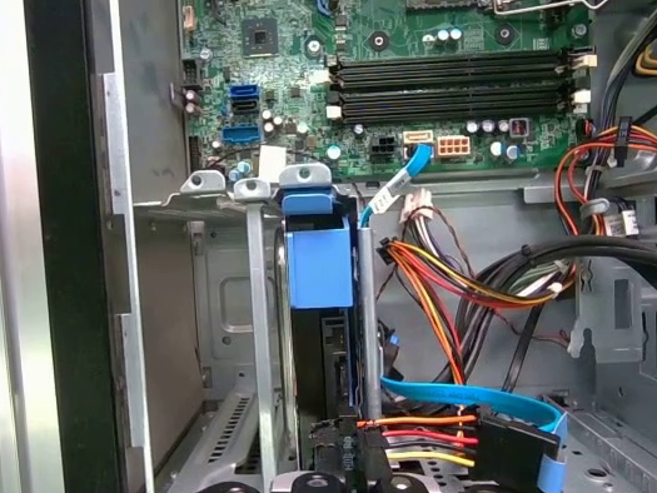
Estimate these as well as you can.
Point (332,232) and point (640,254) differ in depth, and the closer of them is point (332,232).
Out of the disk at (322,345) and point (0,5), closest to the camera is the disk at (322,345).
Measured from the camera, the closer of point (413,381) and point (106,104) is point (106,104).
